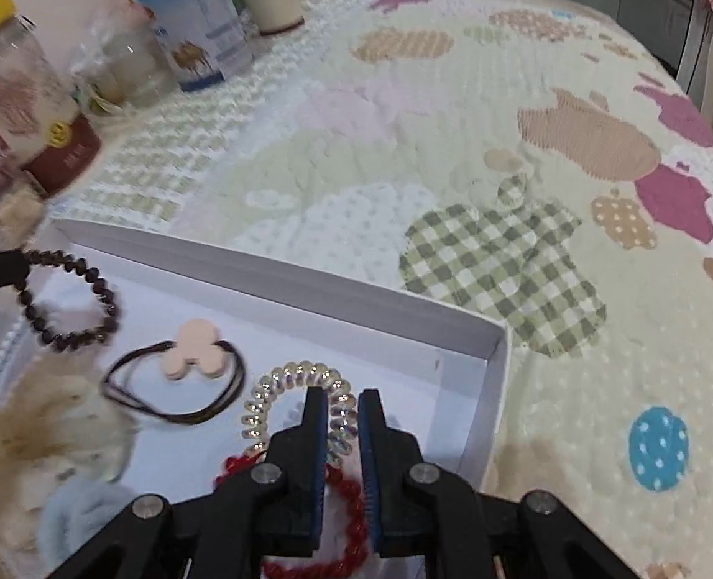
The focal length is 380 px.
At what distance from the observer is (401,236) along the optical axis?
0.689 ft

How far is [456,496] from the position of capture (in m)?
0.07

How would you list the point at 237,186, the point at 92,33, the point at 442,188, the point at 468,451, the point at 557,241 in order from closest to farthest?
the point at 468,451 → the point at 557,241 → the point at 442,188 → the point at 237,186 → the point at 92,33

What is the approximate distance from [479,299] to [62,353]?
0.26 meters

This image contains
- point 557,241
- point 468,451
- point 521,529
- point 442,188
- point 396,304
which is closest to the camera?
point 521,529

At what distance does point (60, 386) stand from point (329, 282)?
0.491ft

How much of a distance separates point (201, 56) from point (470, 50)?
0.29 metres

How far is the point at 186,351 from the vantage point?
179 mm

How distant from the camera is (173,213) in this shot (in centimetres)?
25.5

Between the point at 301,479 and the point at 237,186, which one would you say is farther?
the point at 237,186

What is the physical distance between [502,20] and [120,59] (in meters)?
0.49

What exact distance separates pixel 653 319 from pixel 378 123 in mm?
232

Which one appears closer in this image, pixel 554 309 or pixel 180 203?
pixel 554 309

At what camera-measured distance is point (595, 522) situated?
0.12m

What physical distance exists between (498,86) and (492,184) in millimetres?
138

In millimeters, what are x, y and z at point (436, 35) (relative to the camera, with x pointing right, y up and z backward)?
(97, 296, -366)

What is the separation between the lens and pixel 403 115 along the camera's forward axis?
27.4 centimetres

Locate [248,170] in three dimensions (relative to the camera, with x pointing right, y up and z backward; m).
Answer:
(-0.079, 0.089, -0.265)

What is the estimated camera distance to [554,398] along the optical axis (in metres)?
0.15

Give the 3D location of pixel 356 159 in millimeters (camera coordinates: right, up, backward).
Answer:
(1, 89, -251)

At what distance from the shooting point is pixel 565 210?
20.4 cm

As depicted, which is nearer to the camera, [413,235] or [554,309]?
[554,309]

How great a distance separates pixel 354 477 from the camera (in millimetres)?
141
